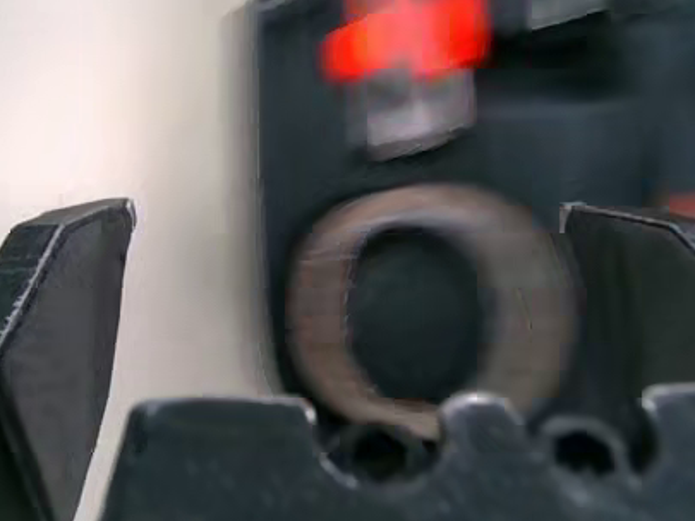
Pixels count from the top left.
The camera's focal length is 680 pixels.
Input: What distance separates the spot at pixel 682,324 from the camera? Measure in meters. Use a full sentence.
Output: The range from the camera to the spot at pixel 682,324 is 0.078 meters.
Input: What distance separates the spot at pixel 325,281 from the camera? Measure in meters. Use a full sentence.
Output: The range from the camera to the spot at pixel 325,281 is 0.142 meters.
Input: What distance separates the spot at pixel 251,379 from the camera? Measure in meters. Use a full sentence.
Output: The range from the camera to the spot at pixel 251,379 is 0.154 meters.
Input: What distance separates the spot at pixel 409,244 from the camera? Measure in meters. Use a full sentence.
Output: The range from the camera to the spot at pixel 409,244 is 0.146 meters.
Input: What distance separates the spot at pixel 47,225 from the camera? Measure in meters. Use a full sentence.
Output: The range from the camera to the spot at pixel 47,225 is 0.075 meters.
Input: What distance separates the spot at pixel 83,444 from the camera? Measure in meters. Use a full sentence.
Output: The range from the camera to the spot at pixel 83,444 is 0.077 meters.
